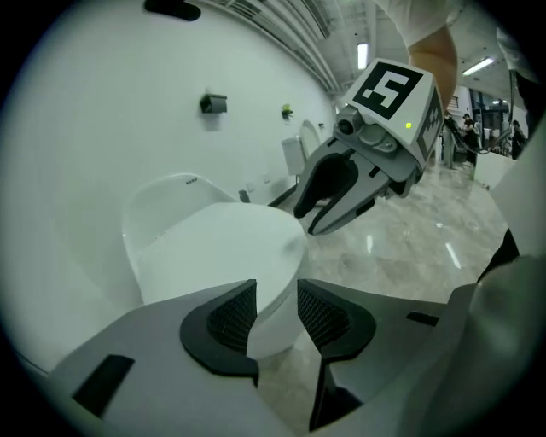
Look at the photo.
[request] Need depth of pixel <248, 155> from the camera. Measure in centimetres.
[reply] 109.1 centimetres
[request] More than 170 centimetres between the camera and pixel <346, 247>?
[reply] no
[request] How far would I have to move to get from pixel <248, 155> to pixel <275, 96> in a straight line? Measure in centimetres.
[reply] 105.0 centimetres
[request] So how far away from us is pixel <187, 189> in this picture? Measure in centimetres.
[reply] 44.1 centimetres
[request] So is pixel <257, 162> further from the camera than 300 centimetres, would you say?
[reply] no
